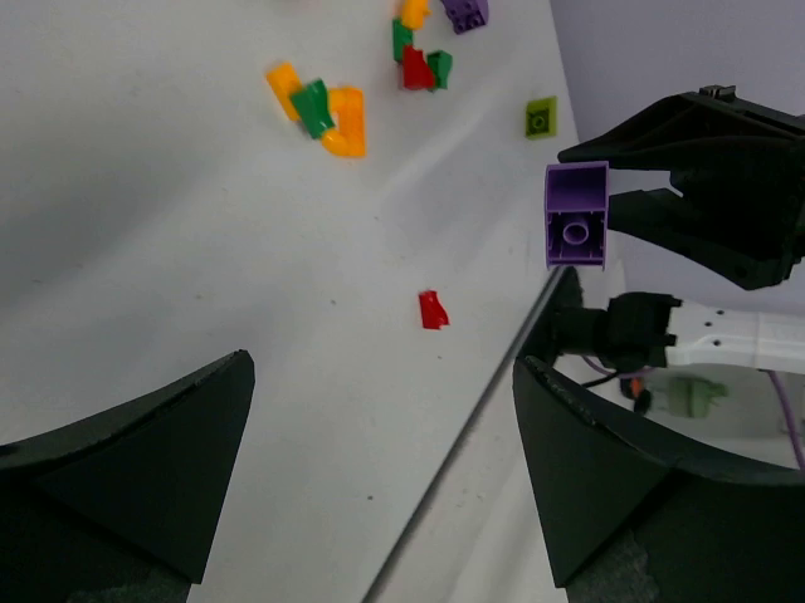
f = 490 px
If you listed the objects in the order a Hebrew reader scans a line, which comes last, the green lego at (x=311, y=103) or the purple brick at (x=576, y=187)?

the green lego

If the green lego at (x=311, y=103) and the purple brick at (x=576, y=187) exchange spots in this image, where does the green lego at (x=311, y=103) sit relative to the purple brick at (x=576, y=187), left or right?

right

